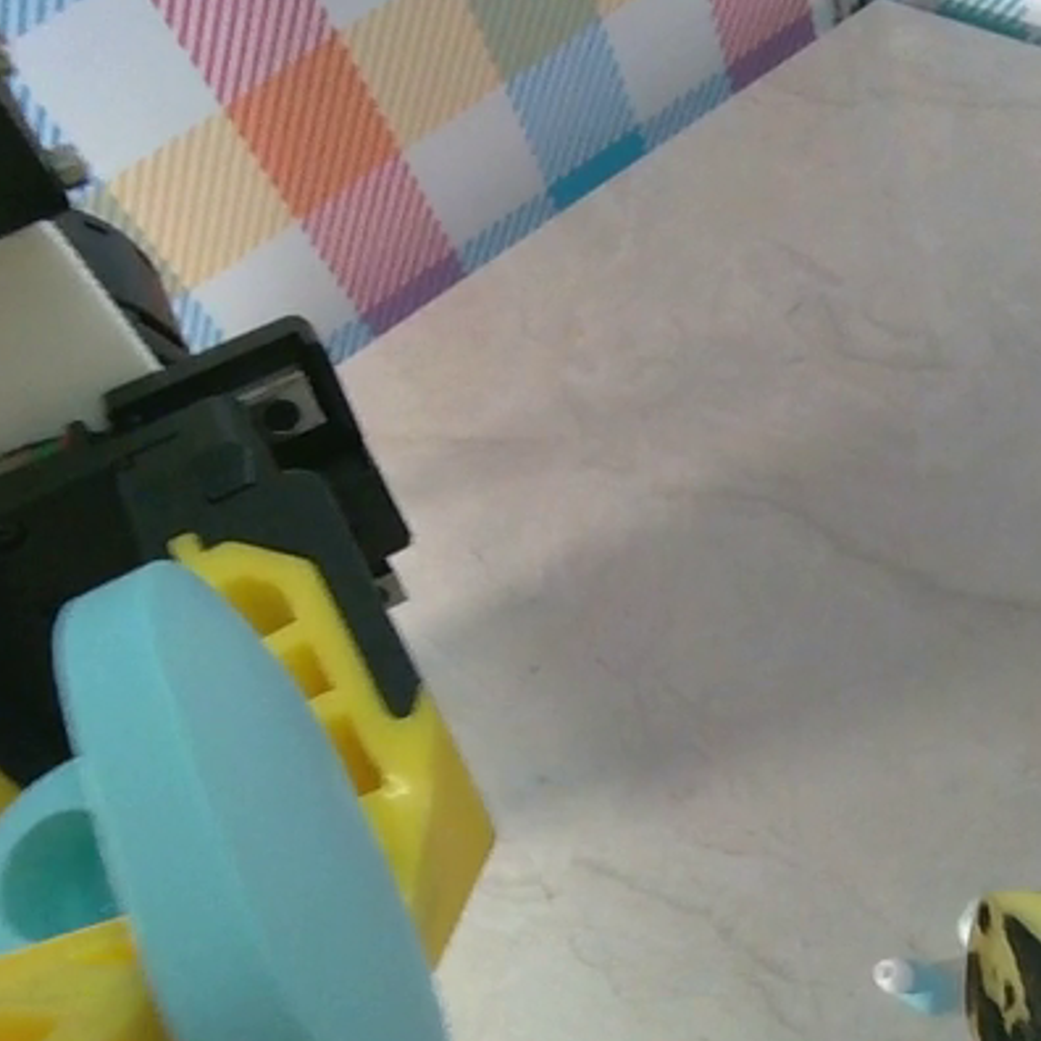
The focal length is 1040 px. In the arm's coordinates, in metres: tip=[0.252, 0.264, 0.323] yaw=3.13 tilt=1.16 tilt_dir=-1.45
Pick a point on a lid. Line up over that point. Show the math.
Lid: pixel (253, 895)
Going straight down, the gripper lands: below the picture
Error right in the picture ≈ -0.019 m
Error up in the picture ≈ -0.003 m
Picture right, in the arm's axes = (cos(yaw), sin(yaw)) = (cos(3.13), sin(3.13)) = (-1.000, 0.012)
Picture up, in the arm's axes = (-sin(yaw), cos(yaw)) = (-0.012, -1.000)
Move = error right × picture right + error up × picture up = -0.019 × (-1.000, 0.012) + (-0.003) × (-0.012, -1.000) = (0.019, 0.003) m
Target = tip + move = (0.252, 0.264) + (0.019, 0.003) = (0.271, 0.267) m
Distance to move = √(0.019² + 0.003²) = 0.019 m
Lined up before moving (within 0.02 m)? 0.019 < 0.02, so yes
